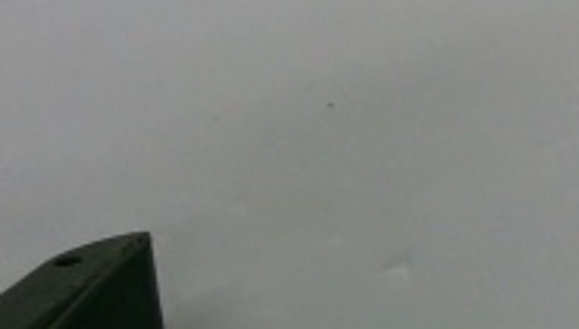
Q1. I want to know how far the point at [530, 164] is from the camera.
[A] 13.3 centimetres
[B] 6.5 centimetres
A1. A

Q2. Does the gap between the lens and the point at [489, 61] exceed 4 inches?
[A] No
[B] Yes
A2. B

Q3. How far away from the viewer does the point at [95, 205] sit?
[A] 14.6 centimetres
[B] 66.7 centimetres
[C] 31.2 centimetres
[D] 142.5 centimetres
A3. A

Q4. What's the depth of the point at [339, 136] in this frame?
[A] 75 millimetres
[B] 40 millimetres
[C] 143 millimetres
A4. C

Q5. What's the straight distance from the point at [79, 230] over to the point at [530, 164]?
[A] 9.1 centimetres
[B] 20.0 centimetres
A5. A

